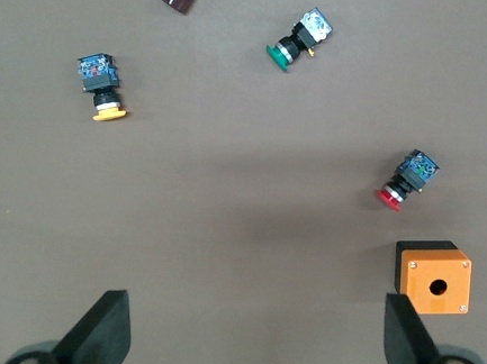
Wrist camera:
You're trying to reach the orange box seen at (433, 272). Move left or right?

right

What's the forward offset of the orange box seen at (433, 272) from the fingertips along the tool axis?

approx. 34.7 cm

